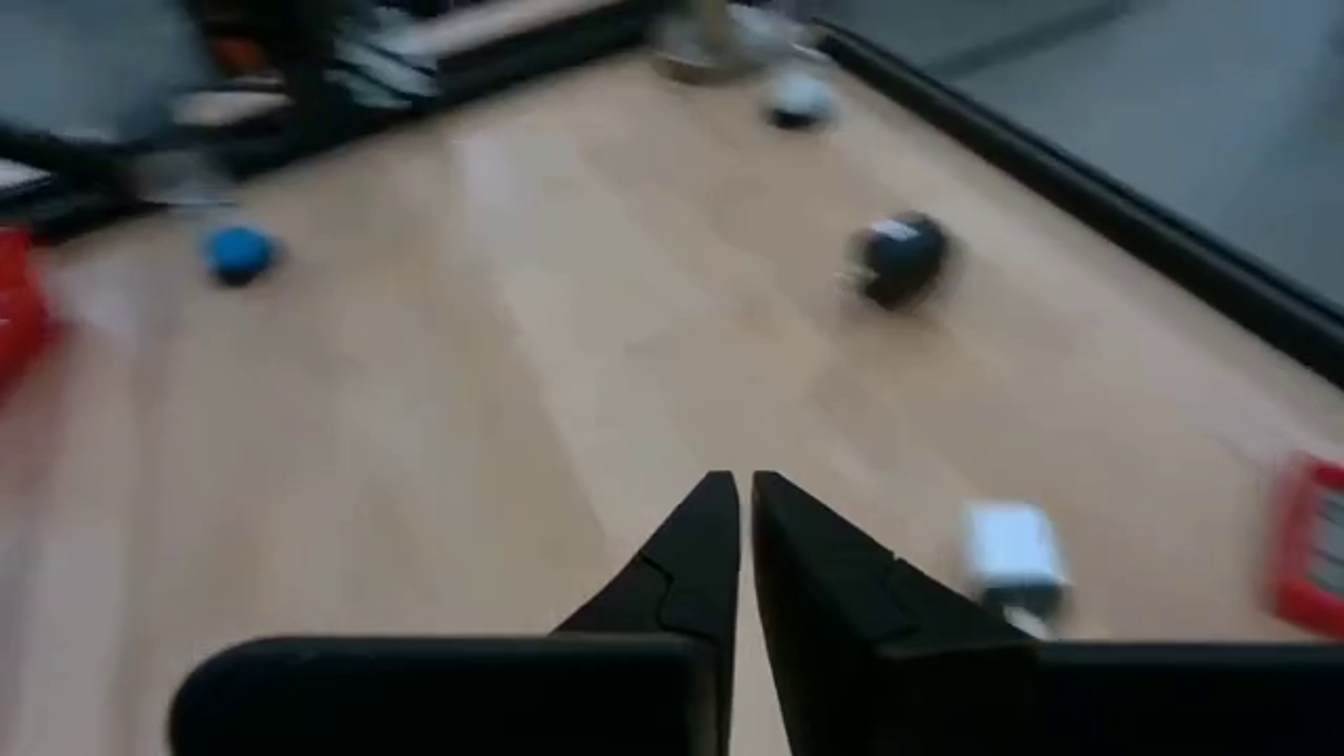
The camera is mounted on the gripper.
- the black clip distance from viewpoint (centimeters): 32
- the black clip real width (centimeters): 4
